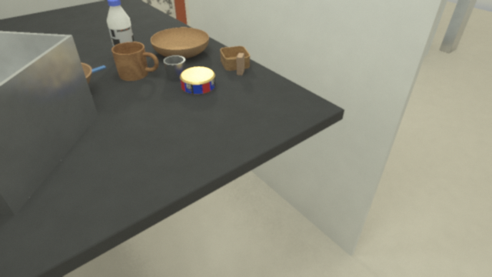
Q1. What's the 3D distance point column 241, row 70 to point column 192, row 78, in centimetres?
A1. 14.2

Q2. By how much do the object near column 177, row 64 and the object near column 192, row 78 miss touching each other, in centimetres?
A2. 1.2

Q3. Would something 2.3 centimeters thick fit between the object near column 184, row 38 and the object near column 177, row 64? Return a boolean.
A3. true

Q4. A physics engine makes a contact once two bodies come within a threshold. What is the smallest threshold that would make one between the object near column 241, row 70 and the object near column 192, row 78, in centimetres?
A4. 7.1

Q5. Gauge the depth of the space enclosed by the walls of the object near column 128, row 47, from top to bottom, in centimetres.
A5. 6.7

